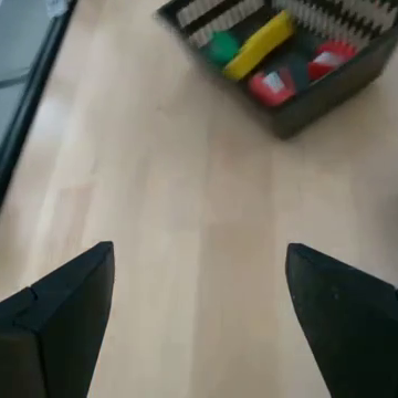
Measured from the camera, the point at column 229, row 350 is 19.8 centimeters away.
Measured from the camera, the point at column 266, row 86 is 27.7 centimeters away.
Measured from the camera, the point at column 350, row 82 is 23.3 centimeters away.
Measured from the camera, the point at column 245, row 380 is 18.9 centimeters away.
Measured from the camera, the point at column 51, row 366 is 6.1 centimeters away.
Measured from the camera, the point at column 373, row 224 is 21.3 centimeters away.
